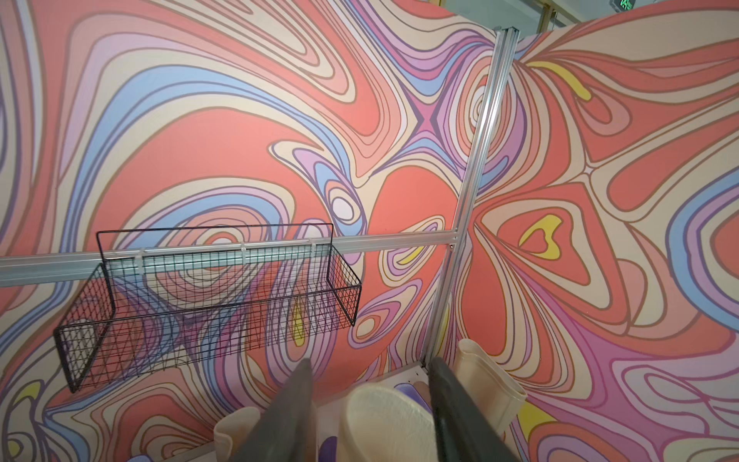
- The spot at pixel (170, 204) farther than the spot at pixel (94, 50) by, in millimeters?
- 96 mm
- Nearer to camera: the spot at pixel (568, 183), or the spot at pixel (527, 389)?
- the spot at pixel (568, 183)
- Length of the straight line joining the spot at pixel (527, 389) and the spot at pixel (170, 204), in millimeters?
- 855 mm
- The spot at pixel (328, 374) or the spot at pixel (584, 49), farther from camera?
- the spot at pixel (328, 374)
